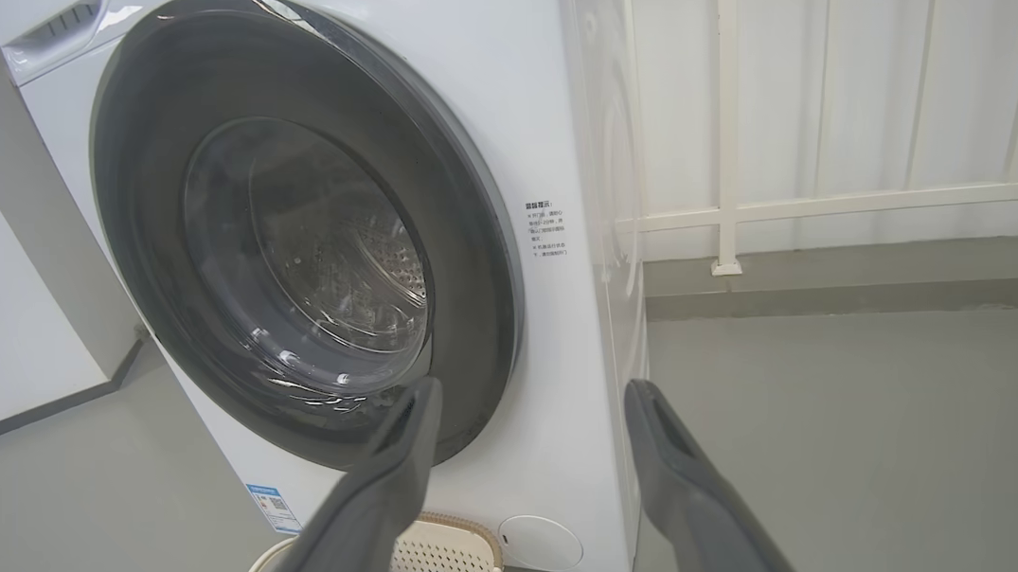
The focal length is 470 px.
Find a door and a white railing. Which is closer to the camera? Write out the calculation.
Door: at (472, 289), depth ~ 39.3 cm
White railing: at (860, 199), depth ~ 108.8 cm
Depths: 39.3 < 108.8
Answer: door
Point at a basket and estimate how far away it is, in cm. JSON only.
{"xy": [454, 563], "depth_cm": 60.9}
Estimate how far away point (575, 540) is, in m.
0.57
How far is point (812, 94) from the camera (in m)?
1.04
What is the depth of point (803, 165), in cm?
111.7
